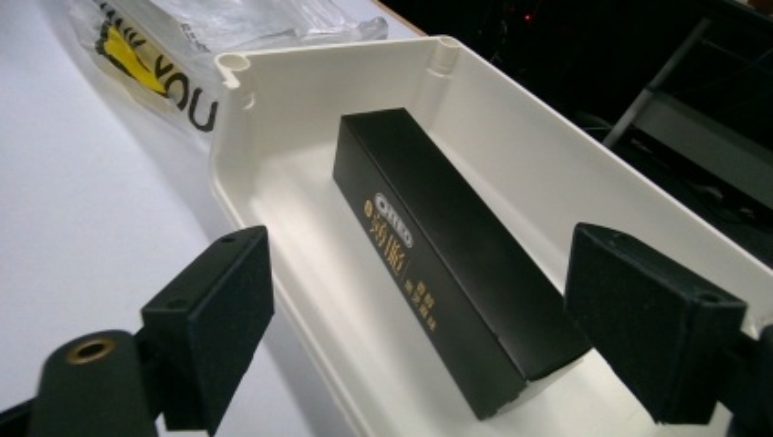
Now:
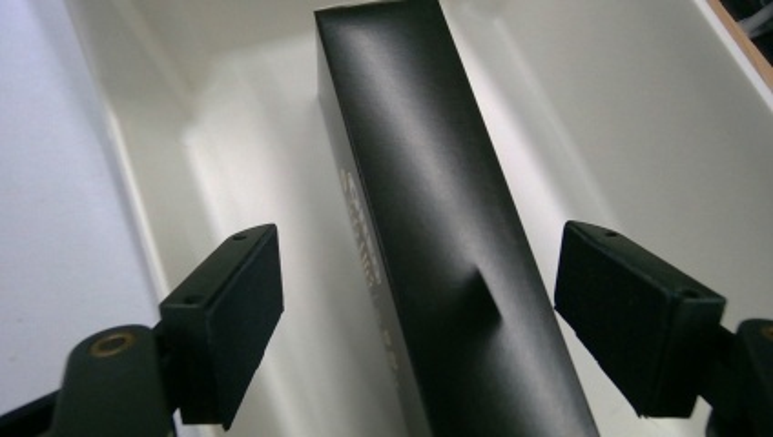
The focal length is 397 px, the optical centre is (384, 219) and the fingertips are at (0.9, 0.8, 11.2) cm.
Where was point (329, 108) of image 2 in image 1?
[346, 175]
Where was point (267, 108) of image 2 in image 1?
[301, 185]
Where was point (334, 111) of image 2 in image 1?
[358, 168]
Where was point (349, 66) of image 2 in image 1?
[370, 138]
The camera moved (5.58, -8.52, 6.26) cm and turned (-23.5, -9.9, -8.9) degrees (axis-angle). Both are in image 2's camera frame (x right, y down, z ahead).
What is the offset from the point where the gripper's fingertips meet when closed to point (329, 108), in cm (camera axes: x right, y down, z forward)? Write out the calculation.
In image 1: (346, 175)
Lens distortion: small
Without the rotation = (346, 175) rotated by (23.5, 9.9, 8.9) degrees = (437, -9)
Parallax in y = -9 - 108 = -117 px
Pixels from centre = -9 - 219 = -228 px
Depth = (focal length × move down - pixels from centre × move ahead) / parallax = (397 × (-8.52) - (-228) × 6.26) / (-117) = (-3382.44 - (-1427.28)) / (-117) = -1955.16 / (-117) = 16.7 cm
Right of the camera = (x - centre x) × depth / focal length = (329 - 384) × 16.7 / 397 = -2.3 cm
Down from the camera = (y - centre y) × depth / focal length = (108 - 219) × 16.7 / 397 = -4.7 cm
Offset = (right, down, depth) - fingertips = (-2.3, -4.7, 16.7) - (0.9, 0.8, 11.2) = (-3.2, -5.5, 5.5) cm
If I closed now, would that point be between the fingertips? no
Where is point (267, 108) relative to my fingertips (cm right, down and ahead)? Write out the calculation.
In image 1: (301, 185)
Lens distortion: small
Without the rotation = (301, 185) rotated by (23.5, 9.9, 8.9) degrees = (386, -2)
Parallax in x = 386 - 267 = 119 px
Pixels from centre = 386 - 384 = 2 px
Depth = (focal length × move right - pixels from centre × move ahead) / parallax = (397 × 5.58 - 2 × 6.26) / 119 = (2215.26 - 12.52) / 119 = 2202.74 / 119 = 18.5 cm
Right of the camera = (x - centre x) × depth / focal length = (267 - 384) × 18.5 / 397 = -5.5 cm
Down from the camera = (y - centre y) × depth / focal length = (108 - 219) × 18.5 / 397 = -5.2 cm
Offset = (right, down, depth) - fingertips = (-5.5, -5.2, 18.5) - (0.9, 0.8, 11.2) = (-6.4, -6.0, 7.3) cm
If I closed now, would that point be between the fingertips? no
